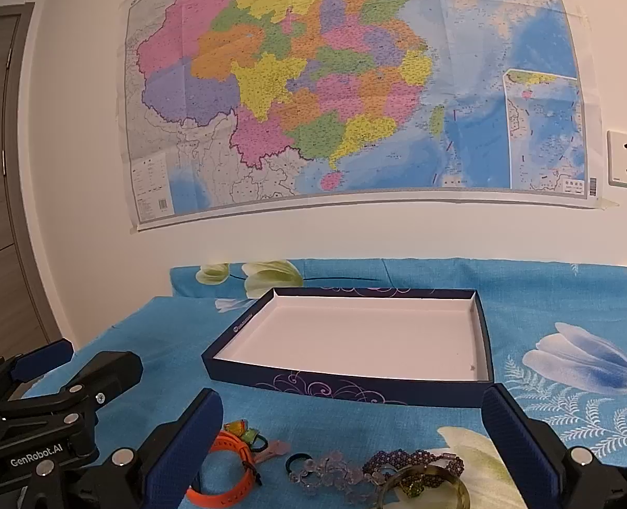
- the spot at pixel (449, 500) observed depth (meters): 0.150
- the spot at pixel (328, 397) distance from lens (meters): 0.278
- which nearer the spot at pixel (423, 401) vs the spot at pixel (228, 493): spot at pixel (228, 493)
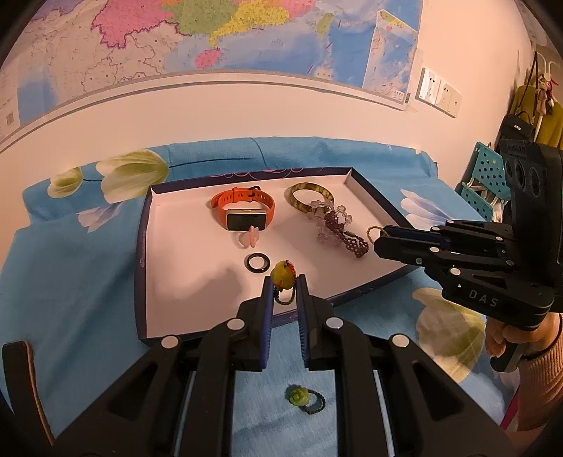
- the spot at pixel (226, 148) observed depth (meters): 0.311
- the spot at pixel (281, 227) distance from lens (meters): 0.246
- which nearer the spot at pixel (247, 295) vs the spot at pixel (263, 172): spot at pixel (247, 295)
